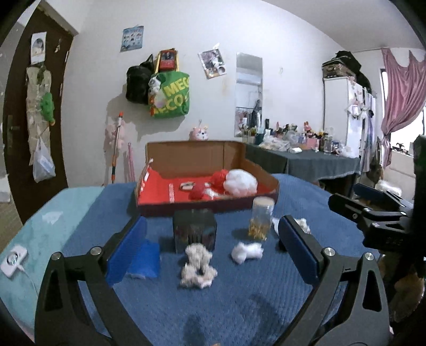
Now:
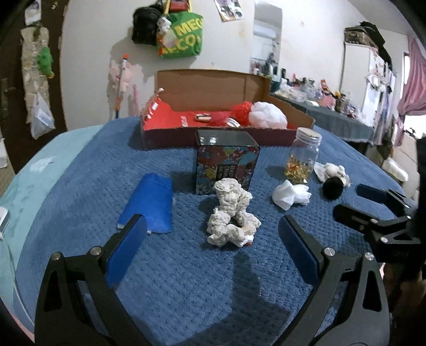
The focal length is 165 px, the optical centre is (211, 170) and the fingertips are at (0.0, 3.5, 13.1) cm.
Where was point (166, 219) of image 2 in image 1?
[155, 269]
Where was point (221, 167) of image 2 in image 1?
[191, 237]
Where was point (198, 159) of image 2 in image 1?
[175, 232]
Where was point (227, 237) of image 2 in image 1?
[191, 282]
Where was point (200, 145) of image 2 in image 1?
[175, 223]
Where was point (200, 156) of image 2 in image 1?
[175, 230]
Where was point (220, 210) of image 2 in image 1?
[189, 264]
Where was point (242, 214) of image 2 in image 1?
[205, 267]
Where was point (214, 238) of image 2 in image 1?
[183, 282]
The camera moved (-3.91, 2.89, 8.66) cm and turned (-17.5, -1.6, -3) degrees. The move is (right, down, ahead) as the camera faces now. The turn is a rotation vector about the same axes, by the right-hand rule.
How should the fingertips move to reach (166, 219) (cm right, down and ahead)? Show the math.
In image 1: (155, 269)
Lens distortion: too large to triangulate
Depth by eye ≈ 14.8 cm
Right of the camera ≈ -4.4 cm
Down from the camera ≈ 4.7 cm
From the fingertips = (right, down, depth) - fingertips = (-4.4, 4.7, 14.8) - (0.0, 3.5, 13.1) = (-4.4, 1.2, 1.7) cm
Would closing now pinch that exact spot? maybe
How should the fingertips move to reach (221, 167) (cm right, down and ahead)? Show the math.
In image 1: (191, 237)
Lens distortion: too large to triangulate
Depth by eye ≈ 17.7 cm
Right of the camera = (x - centre x) × depth / focal length = (221 - 211) × 17.7 / 165 = 1.1 cm
Down from the camera = (y - centre y) × depth / focal length = (167 - 170) × 17.7 / 165 = -0.3 cm
From the fingertips = (right, down, depth) - fingertips = (1.1, -0.3, 17.7) - (0.0, 3.5, 13.1) = (1.1, -3.8, 4.6) cm
Would closing now pinch that exact spot? no
